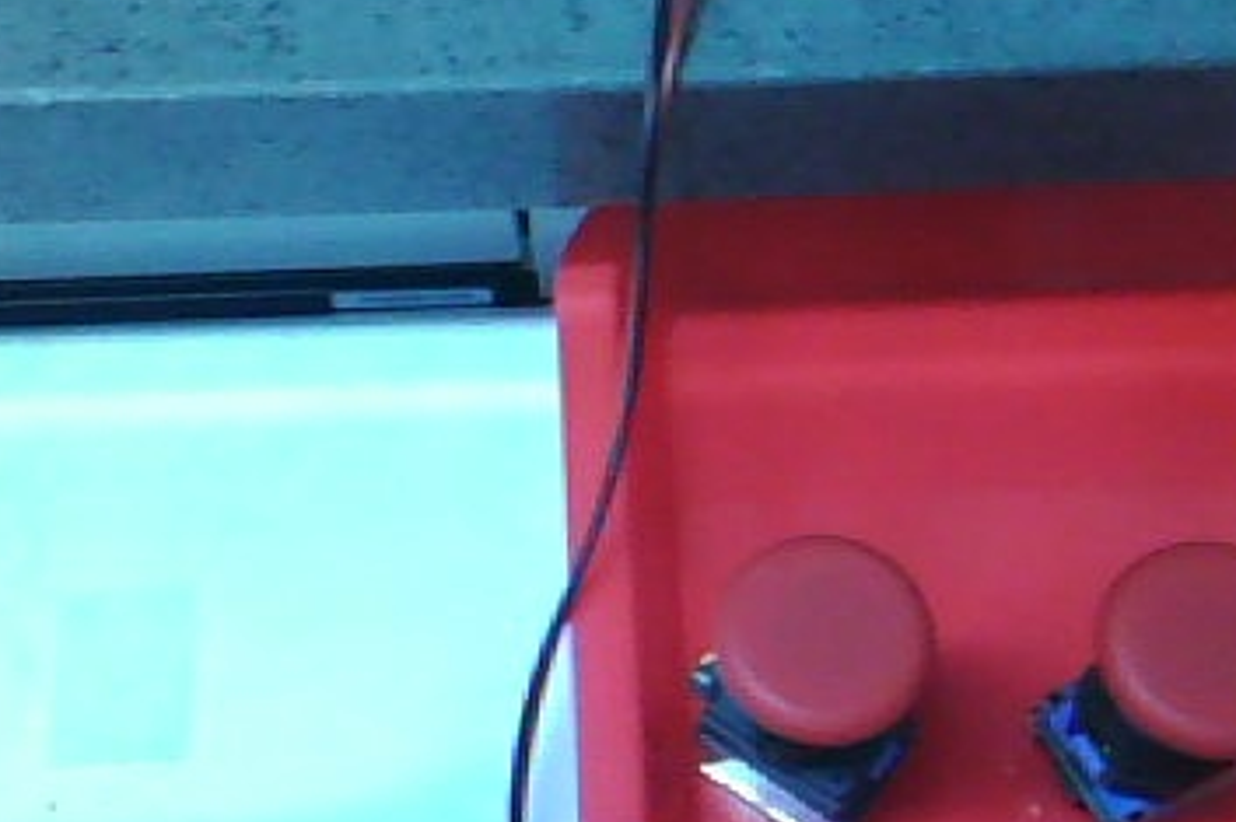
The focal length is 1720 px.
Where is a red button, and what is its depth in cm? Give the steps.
Pixel: (821, 620)
Edges: (716, 640), (933, 640)
Size in the image = 933 - 716 = 217 px
Actual size: about 3.7 cm
Depth = focal length * actual size / size in the image = 1720 * 3.7 / 217 = 29.3 cm
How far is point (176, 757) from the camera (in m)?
0.37
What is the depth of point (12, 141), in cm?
33.5
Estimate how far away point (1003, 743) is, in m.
0.36
